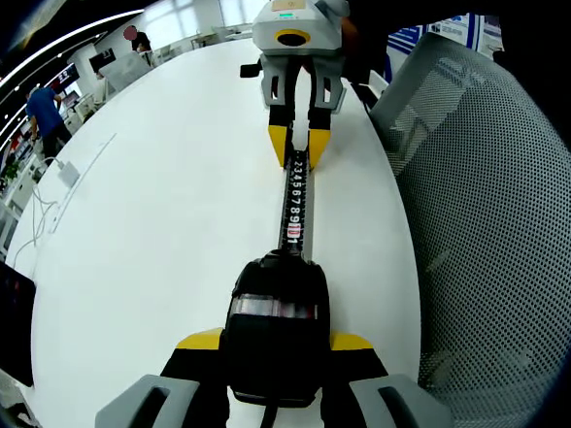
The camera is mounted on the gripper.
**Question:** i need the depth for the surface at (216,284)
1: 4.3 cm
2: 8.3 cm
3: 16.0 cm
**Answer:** 3

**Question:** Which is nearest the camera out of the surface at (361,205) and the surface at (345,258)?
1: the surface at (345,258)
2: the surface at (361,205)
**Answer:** 1

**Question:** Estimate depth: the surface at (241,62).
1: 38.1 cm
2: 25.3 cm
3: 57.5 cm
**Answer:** 3

